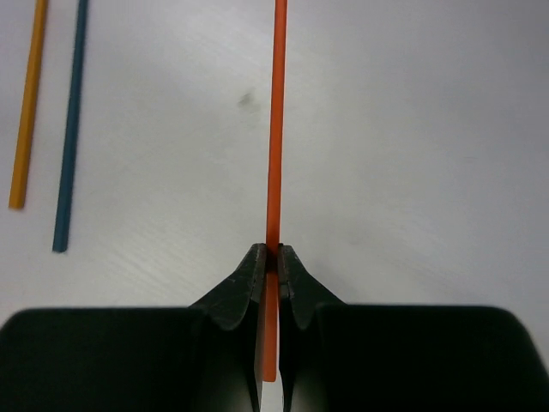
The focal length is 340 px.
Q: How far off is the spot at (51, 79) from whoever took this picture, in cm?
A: 21.9 centimeters.
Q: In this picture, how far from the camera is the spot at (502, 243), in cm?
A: 21.6 centimeters.
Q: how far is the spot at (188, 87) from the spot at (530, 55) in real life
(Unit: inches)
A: 8.2 inches.
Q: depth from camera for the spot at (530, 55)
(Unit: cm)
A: 20.0 centimeters.
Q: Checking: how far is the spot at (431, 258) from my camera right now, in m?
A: 0.221 meters.
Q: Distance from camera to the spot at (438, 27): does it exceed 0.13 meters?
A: Yes.
